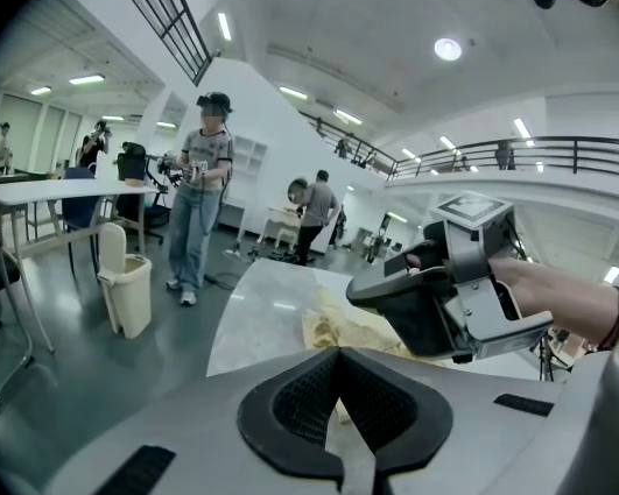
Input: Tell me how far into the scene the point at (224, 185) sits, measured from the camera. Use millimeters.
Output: 1366 mm
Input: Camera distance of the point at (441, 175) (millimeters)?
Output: 3147 mm
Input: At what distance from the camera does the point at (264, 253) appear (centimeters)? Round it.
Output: 300 cm
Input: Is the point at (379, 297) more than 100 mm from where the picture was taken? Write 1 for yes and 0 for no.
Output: 1
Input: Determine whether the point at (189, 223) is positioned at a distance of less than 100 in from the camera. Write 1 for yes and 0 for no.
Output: 1
